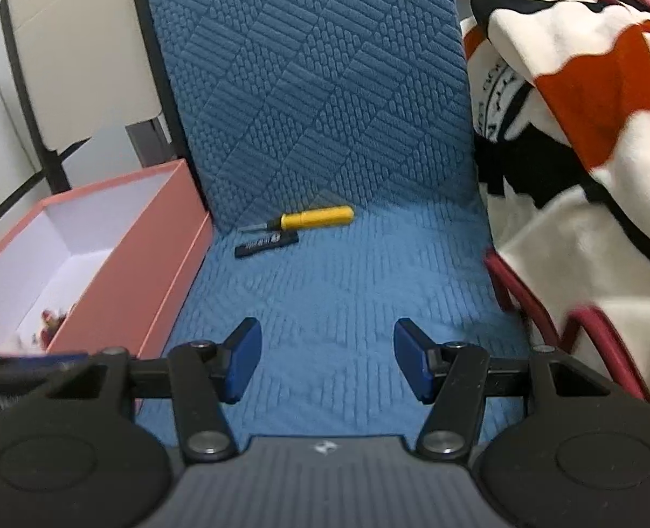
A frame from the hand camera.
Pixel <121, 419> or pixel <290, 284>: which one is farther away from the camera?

pixel <290, 284>

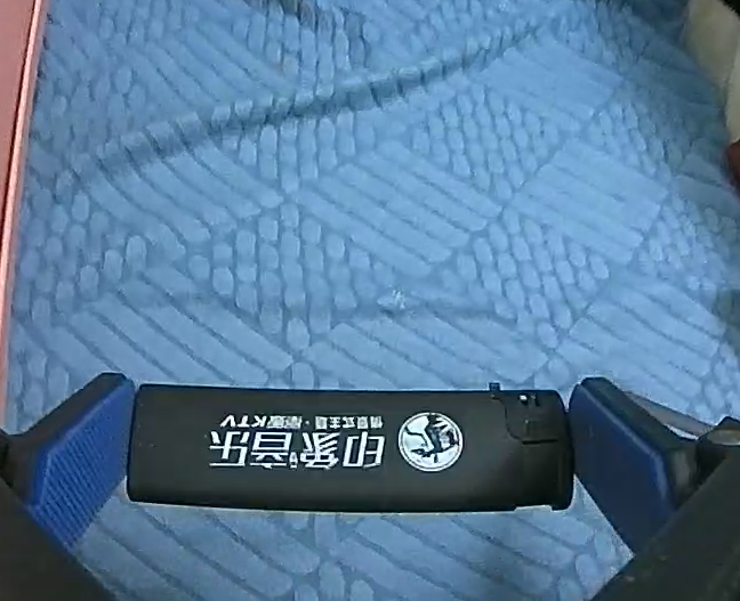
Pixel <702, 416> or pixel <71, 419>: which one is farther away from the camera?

pixel <702, 416>

